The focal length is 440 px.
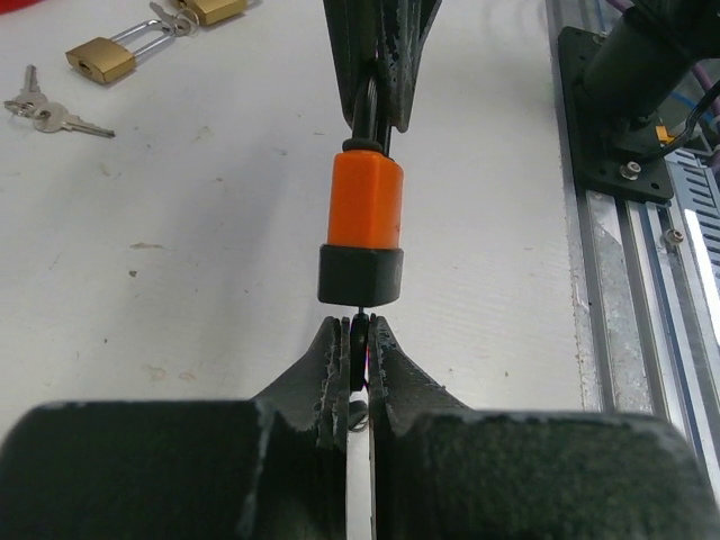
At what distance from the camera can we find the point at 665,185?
12.21 inches

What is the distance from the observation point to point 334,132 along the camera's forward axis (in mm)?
287

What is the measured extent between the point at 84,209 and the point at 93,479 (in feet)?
0.78

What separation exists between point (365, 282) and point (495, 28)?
37.0 cm

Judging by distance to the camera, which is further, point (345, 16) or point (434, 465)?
point (345, 16)

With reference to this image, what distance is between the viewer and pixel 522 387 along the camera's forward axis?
21.8 centimetres

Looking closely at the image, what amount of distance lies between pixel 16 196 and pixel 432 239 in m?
0.22

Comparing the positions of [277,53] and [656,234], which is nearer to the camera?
[656,234]

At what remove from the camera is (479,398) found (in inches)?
8.33

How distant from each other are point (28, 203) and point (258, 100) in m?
0.14

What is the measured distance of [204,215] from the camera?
23.8 cm

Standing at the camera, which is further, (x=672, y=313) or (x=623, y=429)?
(x=672, y=313)

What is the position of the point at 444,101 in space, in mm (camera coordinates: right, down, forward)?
(62, -127, 324)

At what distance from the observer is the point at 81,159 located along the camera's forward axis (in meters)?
0.24

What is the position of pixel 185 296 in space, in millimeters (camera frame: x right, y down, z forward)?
(-85, 11, 213)

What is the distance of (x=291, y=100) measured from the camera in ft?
0.97

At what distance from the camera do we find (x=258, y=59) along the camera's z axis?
31.2 cm
